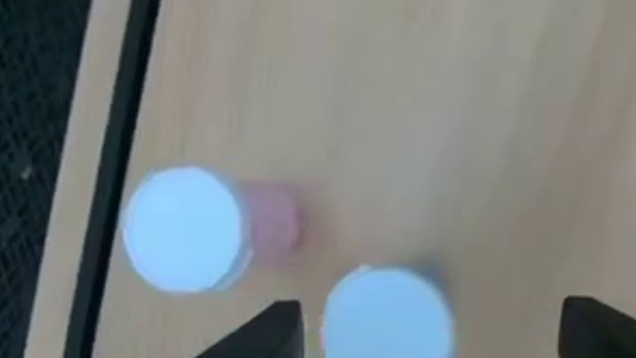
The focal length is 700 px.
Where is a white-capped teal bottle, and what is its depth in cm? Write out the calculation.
Pixel: (384, 333)
Edges: (322, 334), (453, 334)
Apparent span = 453 − 322 = 131 px
Physical span ≈ 2.6 cm
Distance from the camera = focal length × physical span ÷ apparent span = 700 × 2.6 ÷ 131 = 13.9 cm
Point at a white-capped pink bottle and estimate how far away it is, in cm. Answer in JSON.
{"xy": [188, 229], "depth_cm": 14.3}
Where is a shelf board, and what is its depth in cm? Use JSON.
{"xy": [533, 31], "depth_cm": 19.2}
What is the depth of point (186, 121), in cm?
20.7
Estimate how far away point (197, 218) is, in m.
0.14
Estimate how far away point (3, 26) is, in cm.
55.9
